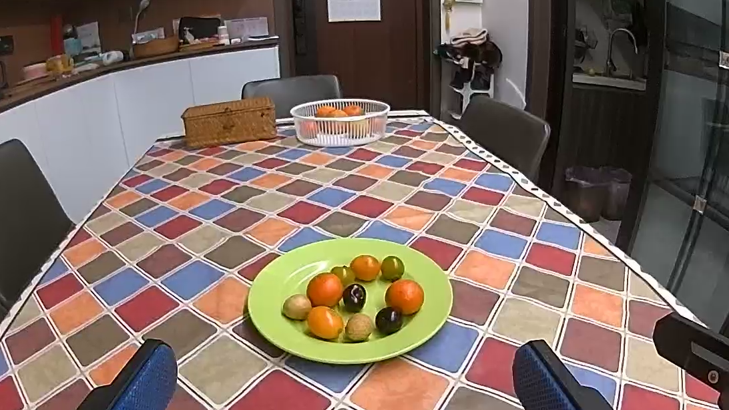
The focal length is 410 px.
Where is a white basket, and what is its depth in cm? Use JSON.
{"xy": [341, 130], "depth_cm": 100.1}
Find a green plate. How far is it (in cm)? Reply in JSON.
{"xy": [416, 340], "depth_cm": 36.8}
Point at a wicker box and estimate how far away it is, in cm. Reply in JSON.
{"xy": [229, 121], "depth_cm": 105.0}
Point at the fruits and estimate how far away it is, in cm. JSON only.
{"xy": [351, 300], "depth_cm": 42.3}
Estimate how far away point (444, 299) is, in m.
0.420
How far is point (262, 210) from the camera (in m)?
0.683
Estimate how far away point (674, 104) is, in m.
1.065
